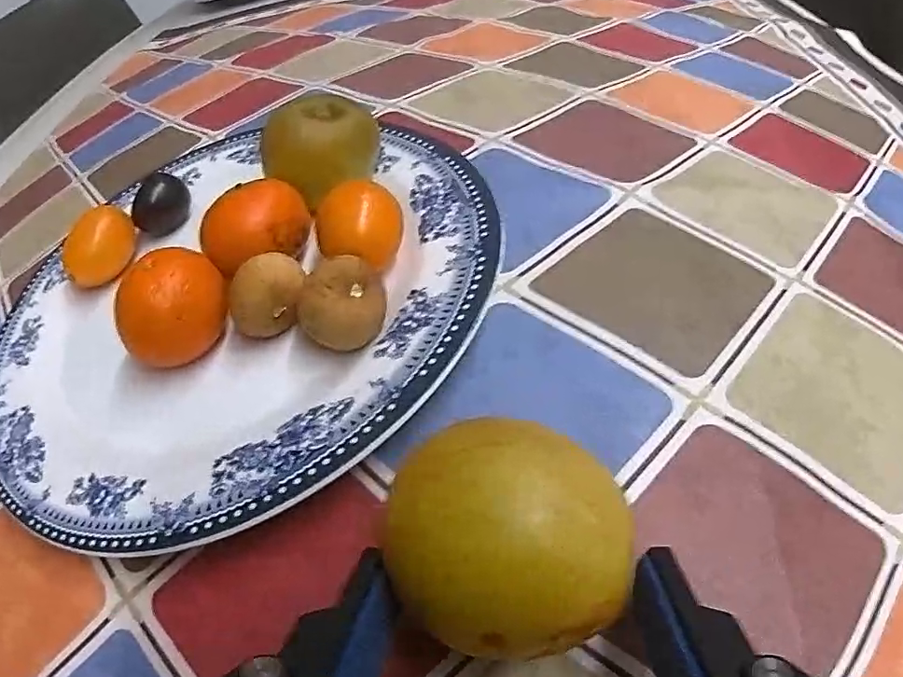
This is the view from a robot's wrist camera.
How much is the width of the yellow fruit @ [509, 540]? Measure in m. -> roughly 0.05 m
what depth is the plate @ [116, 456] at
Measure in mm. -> roughly 145 mm
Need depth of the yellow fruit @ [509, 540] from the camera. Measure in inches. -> roughly 4 in
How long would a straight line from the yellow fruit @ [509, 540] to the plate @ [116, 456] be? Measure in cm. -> roughly 13 cm
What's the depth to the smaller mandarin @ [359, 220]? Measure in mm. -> roughly 173 mm
